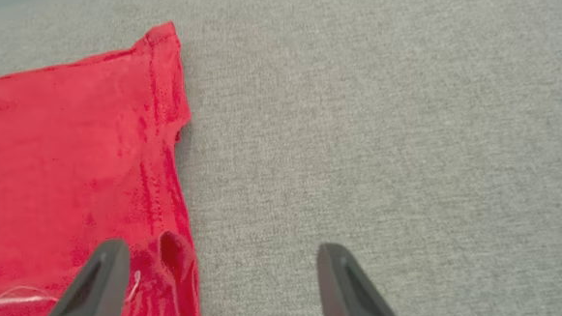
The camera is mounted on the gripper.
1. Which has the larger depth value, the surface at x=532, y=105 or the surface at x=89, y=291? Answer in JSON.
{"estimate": "surface at x=532, y=105"}
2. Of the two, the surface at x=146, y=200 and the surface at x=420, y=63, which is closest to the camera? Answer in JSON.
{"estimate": "surface at x=146, y=200"}
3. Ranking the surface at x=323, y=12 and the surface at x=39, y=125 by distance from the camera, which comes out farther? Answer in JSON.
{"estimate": "surface at x=323, y=12"}
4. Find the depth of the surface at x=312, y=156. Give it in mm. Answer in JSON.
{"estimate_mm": 211}
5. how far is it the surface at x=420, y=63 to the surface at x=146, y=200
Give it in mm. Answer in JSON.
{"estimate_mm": 148}
